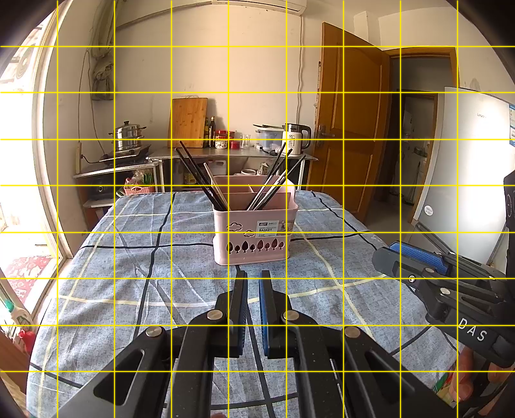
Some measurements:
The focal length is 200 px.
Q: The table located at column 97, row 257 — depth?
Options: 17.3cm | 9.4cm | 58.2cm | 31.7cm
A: 31.7cm
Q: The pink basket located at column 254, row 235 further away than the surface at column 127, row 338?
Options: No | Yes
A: Yes
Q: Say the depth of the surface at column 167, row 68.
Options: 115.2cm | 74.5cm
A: 115.2cm
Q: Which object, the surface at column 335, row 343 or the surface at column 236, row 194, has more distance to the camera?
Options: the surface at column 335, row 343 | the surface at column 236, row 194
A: the surface at column 236, row 194
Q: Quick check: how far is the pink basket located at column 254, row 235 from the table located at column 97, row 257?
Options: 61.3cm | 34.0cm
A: 34.0cm
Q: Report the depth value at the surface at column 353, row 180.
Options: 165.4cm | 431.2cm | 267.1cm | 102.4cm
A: 165.4cm
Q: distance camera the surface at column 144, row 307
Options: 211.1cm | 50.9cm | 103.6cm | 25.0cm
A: 25.0cm
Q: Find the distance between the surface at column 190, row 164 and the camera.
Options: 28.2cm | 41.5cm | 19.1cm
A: 28.2cm
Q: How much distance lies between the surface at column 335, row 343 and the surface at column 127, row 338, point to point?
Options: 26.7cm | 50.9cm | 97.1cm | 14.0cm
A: 26.7cm
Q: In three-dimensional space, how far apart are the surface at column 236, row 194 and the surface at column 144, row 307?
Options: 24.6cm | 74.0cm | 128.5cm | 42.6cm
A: 24.6cm
